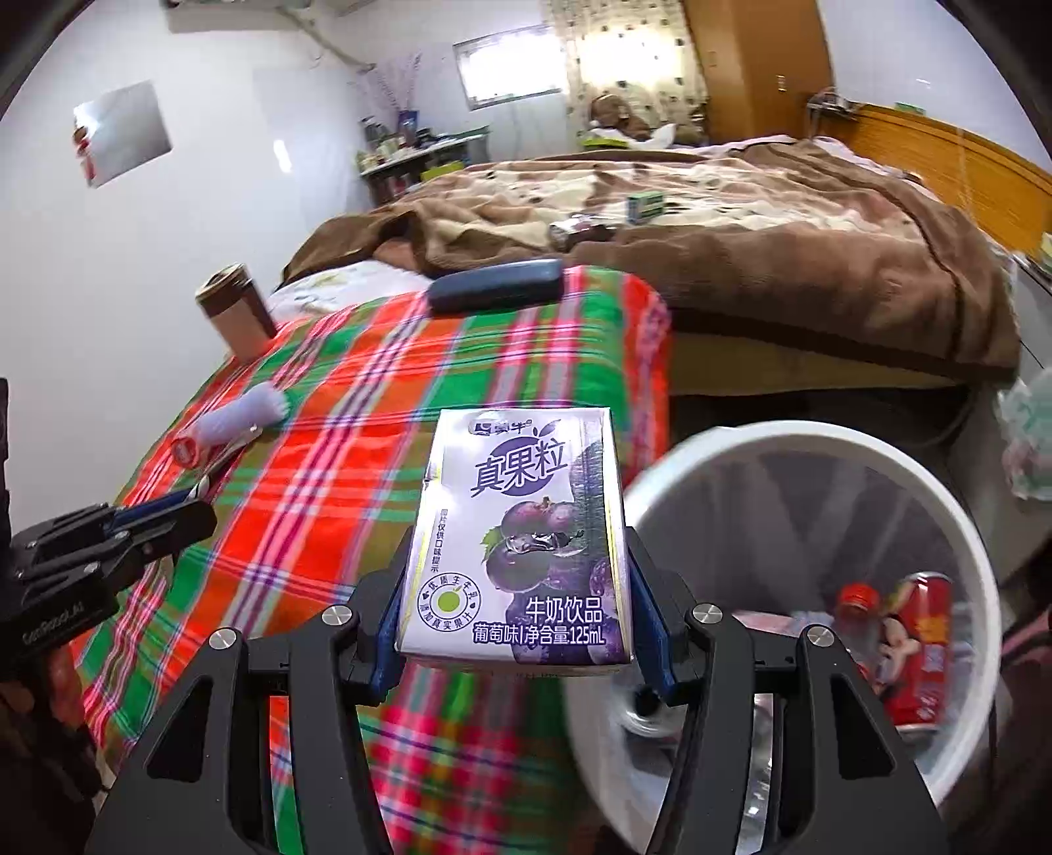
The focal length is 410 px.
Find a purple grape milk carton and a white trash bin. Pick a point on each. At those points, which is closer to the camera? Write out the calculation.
Purple grape milk carton: pixel (517, 574), depth: about 8.4 cm
White trash bin: pixel (768, 515), depth: about 22.0 cm
Comparison: 8.4 < 22.0
Closer: purple grape milk carton
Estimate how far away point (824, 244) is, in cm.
45.1
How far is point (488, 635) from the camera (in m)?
0.08
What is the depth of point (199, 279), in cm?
106.5
